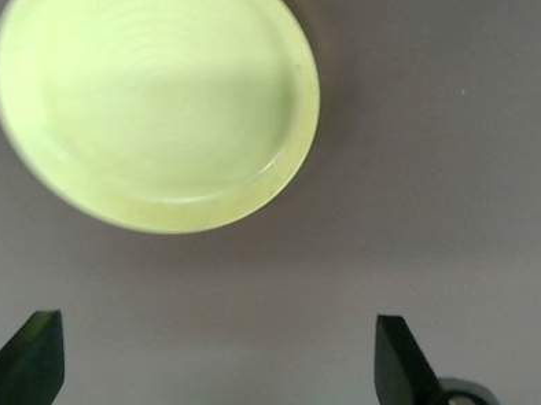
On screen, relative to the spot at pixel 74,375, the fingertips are higher.
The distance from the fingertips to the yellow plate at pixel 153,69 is 19 centimetres.
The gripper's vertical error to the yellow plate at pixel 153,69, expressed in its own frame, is 8 centimetres up.
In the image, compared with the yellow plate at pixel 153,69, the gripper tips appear lower.
